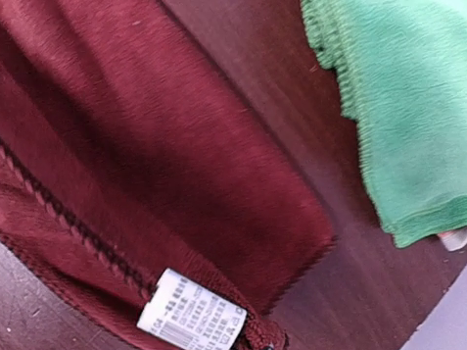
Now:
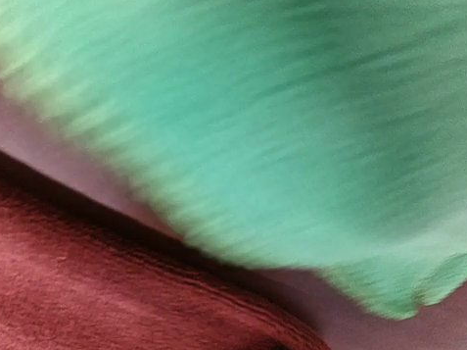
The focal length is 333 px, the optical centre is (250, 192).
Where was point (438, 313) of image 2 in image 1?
[400, 258]
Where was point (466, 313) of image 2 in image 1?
[415, 271]
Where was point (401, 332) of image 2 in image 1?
[381, 260]
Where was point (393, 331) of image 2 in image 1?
[377, 256]
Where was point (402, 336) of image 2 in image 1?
[381, 264]
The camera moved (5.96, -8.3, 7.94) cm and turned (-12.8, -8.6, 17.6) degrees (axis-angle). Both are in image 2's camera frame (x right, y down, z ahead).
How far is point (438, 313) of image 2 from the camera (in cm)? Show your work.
Same point in image 1: (400, 258)
Lens distortion: too large to triangulate
Estimated depth ~ 10.9 cm
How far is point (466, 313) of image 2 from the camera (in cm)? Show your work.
Same point in image 1: (415, 271)
Lens distortion: too large to triangulate
Estimated depth ~ 11.4 cm
